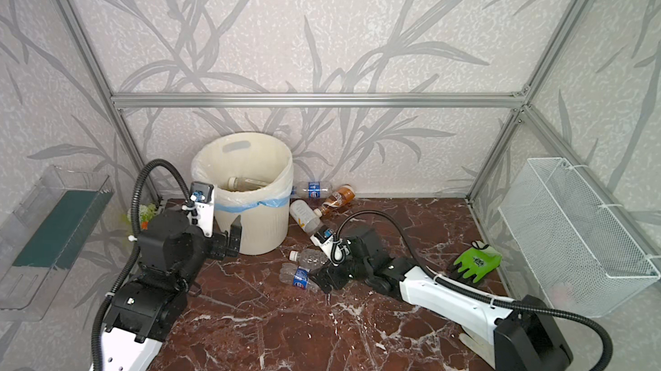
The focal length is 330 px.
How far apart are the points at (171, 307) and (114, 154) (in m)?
0.77
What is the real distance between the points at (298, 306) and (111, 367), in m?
0.59
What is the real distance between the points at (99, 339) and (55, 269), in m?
0.27
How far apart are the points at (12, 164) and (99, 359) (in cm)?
50.3
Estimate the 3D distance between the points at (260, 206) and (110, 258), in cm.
50.7
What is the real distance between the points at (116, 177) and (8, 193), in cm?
39.5
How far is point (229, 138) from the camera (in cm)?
99.5
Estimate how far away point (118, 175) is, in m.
1.05
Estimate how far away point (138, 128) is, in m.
1.06
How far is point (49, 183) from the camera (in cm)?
76.4
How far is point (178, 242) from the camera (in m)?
0.47
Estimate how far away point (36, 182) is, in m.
0.72
